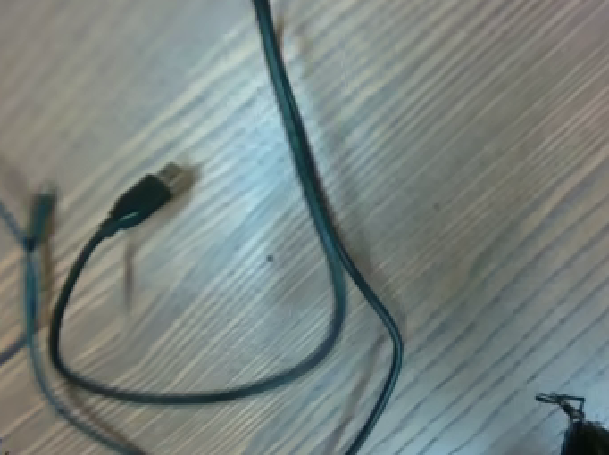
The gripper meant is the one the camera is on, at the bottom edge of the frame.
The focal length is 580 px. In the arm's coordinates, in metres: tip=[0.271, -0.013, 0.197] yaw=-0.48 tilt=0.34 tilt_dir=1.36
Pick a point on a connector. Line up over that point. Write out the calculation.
Connector: at (163, 186)
Spot straight below the gripper: (318, 265)
Error right in the image ≈ -0.081 m
Error up in the image ≈ 0.041 m
Image right, in the arm's axes = (cos(yaw), sin(yaw)) = (cos(-0.48), sin(-0.48)) = (0.887, -0.462)
Image up, in the arm's axes = (-sin(yaw), cos(yaw)) = (0.462, 0.887)
Move = error right × image right + error up × image up = -0.081 × (0.887, -0.462) + 0.041 × (0.462, 0.887) = (-0.053, 0.074) m
New position = tip + move = (0.271, -0.013) + (-0.053, 0.074) = (0.218, 0.061) m
Length of the move = √((-0.053)² + 0.074²) = 0.091 m
Lined up before the move (within 0.02 m)? 0.091 ≥ 0.02, so no
